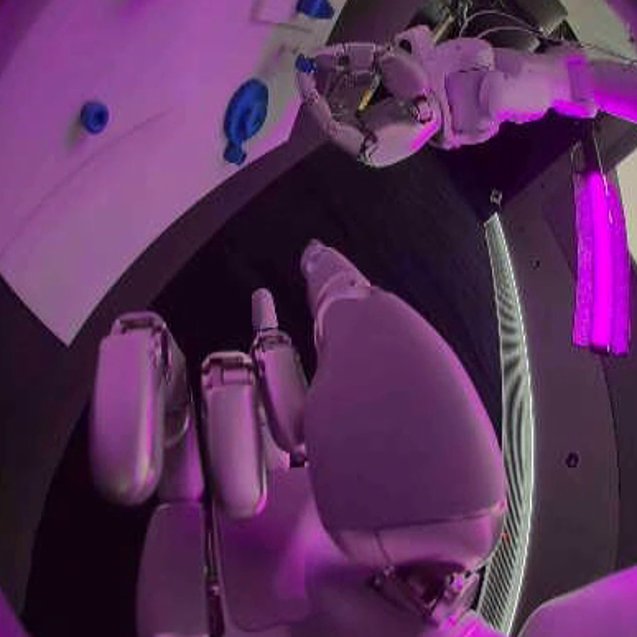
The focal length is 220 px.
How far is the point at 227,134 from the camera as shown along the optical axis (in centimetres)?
19.6

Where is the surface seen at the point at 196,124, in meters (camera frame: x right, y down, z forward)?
(-0.110, -0.142, 0.156)

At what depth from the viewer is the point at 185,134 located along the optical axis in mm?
151

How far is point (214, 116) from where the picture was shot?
169 mm

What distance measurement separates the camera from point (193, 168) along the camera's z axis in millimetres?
191

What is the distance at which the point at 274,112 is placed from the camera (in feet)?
0.85

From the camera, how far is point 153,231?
18.6 cm

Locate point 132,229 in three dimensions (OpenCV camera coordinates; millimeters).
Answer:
(-167, -66, 155)

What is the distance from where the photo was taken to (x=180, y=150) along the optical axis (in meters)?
0.16

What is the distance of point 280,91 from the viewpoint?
23.4 centimetres

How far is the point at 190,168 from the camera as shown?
18.6 cm
